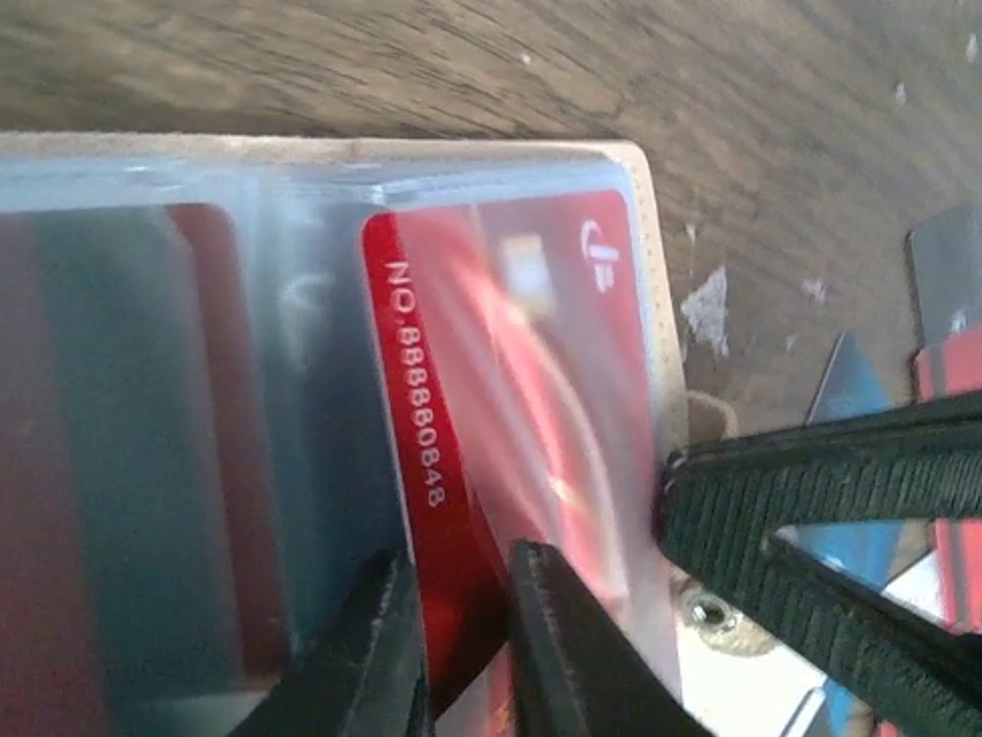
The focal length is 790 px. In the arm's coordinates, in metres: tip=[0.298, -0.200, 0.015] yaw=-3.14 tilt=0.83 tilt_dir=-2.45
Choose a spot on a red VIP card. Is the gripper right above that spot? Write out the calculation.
Red VIP card: pixel (504, 301)
Going straight down, the gripper lands at: (463, 593)
Gap right in the image ≈ 0.014 m
Gap up in the image ≈ 0.036 m
Image right, in the arm's axes = (cos(yaw), sin(yaw)) = (cos(-3.14), sin(-3.14)) = (-1.000, -0.002)
Image up, in the arm's axes = (-sin(yaw), cos(yaw)) = (0.002, -1.000)
Move = gap right · image right + gap up · image up = 0.014 · (-1.000, -0.002) + 0.036 · (0.002, -1.000) = (-0.014, -0.036) m
Goal = tip + move = (0.298, -0.200) + (-0.014, -0.036) = (0.284, -0.236) m
Length of the move = √((-0.014)² + (-0.036)²) = 0.039 m
Lined up (within 0.02 m)? 0.039 ≥ 0.02, so no
